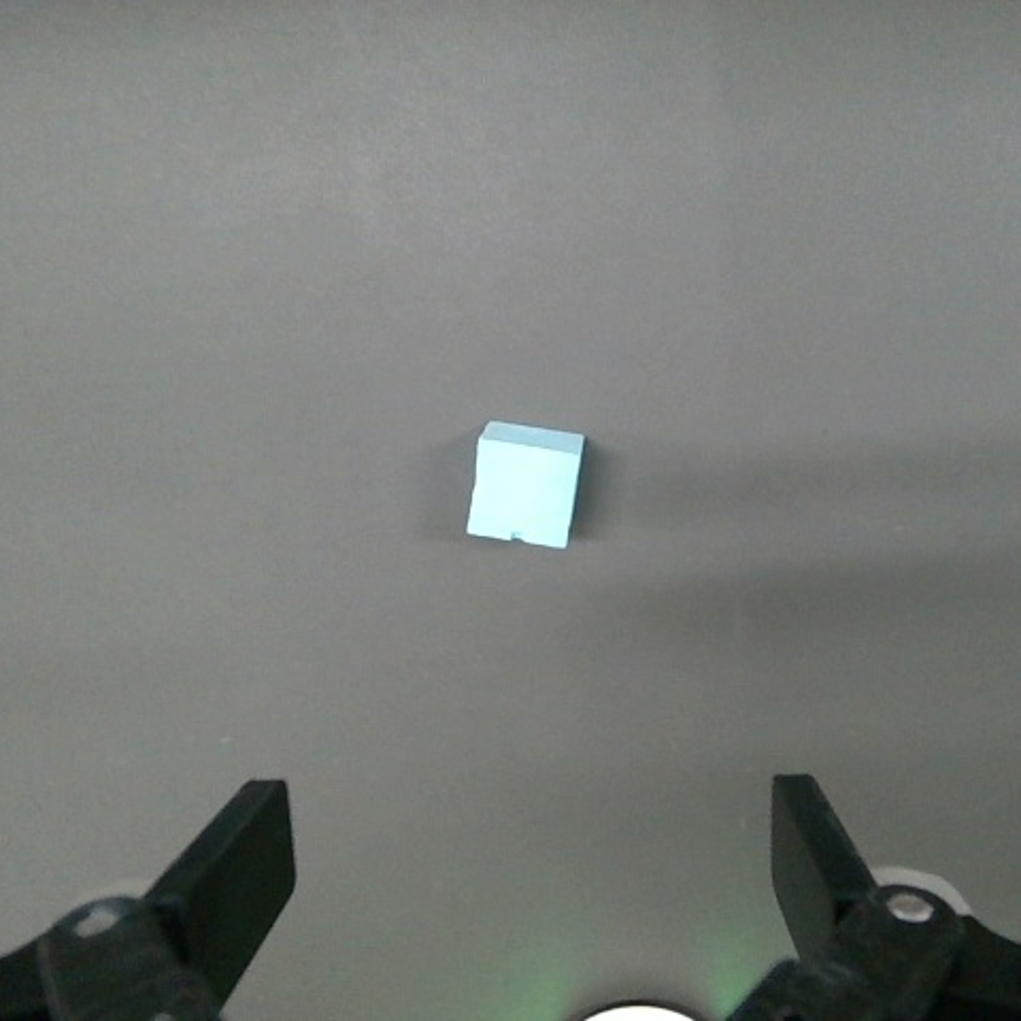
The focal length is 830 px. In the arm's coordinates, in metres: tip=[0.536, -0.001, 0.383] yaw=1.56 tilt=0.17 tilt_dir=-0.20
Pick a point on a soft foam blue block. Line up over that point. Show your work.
Soft foam blue block: at (526, 466)
Going straight down, the gripper lands at: (589, 464)
Error right in the image ≈ -0.036 m
Error up in the image ≈ 0.010 m
Image right, in the arm's axes = (cos(yaw), sin(yaw)) = (cos(1.56), sin(1.56)) = (0.011, 1.000)
Image up, in the arm's axes = (-sin(yaw), cos(yaw)) = (-1.000, 0.011)
Move = error right × image right + error up × image up = -0.036 × (0.011, 1.000) + 0.010 × (-1.000, 0.011) = (-0.010, -0.036) m
Goal = tip + move = (0.536, -0.001) + (-0.010, -0.036) = (0.526, -0.037) m
Length of the move = √((-0.010)² + (-0.036)²) = 0.037 m
Lined up already (within 0.02 m)? 0.037 ≥ 0.02, so no
